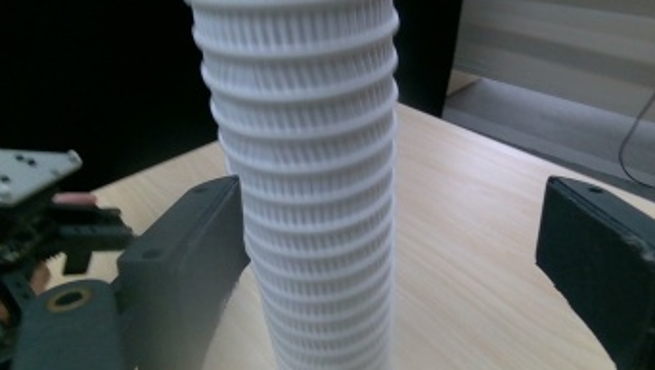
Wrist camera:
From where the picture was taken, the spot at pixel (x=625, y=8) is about 48.2 in away.
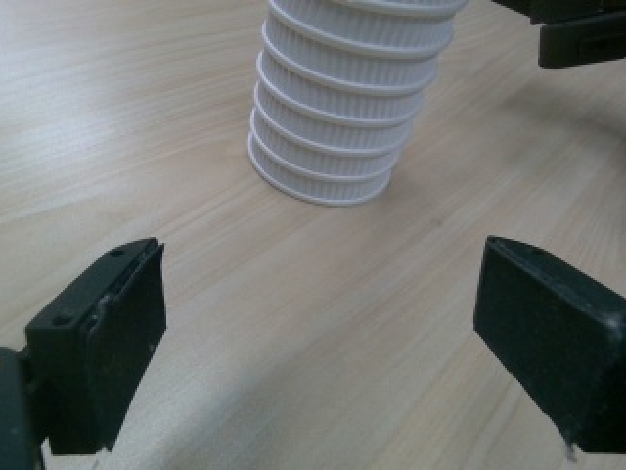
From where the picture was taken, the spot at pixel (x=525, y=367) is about 3.4 in away.
